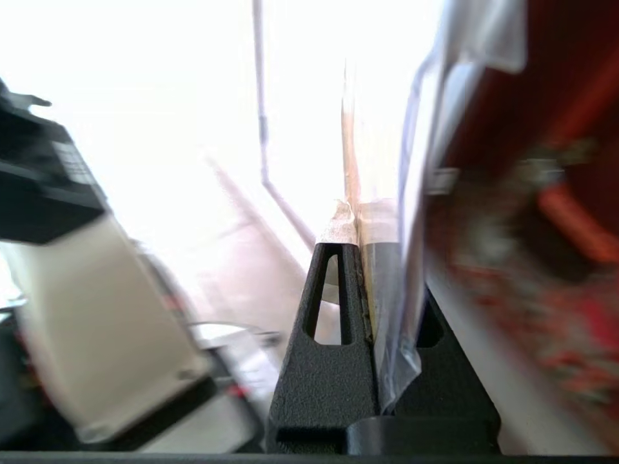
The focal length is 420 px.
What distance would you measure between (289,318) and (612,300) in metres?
1.15

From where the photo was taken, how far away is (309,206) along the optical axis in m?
1.35

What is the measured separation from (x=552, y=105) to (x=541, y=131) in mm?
23

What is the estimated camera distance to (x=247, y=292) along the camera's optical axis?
4.860 feet

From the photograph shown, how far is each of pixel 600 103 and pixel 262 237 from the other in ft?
4.45

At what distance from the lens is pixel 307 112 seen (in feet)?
3.40

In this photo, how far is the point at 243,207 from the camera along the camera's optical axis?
65.59 inches

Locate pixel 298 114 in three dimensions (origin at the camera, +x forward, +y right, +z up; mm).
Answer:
(1075, -26, 299)

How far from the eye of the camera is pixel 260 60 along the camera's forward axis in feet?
3.46

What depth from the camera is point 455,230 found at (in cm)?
47.8

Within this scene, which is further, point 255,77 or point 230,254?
point 230,254

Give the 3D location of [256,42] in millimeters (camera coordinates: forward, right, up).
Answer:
(1003, -125, 449)

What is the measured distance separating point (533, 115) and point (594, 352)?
217 mm

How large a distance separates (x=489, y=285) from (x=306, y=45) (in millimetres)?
645

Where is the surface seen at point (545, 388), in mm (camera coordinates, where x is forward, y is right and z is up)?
(392, 225, -149)

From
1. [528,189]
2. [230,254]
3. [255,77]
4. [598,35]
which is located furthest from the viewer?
[230,254]

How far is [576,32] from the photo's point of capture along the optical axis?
0.937 ft

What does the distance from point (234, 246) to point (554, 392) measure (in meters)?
1.30

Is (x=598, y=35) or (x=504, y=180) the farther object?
(x=504, y=180)

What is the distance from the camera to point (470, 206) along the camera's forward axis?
1.471ft

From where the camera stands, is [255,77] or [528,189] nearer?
[528,189]

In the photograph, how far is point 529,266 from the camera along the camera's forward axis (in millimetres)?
432

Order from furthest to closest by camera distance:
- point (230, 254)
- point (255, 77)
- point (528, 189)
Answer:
point (230, 254), point (255, 77), point (528, 189)
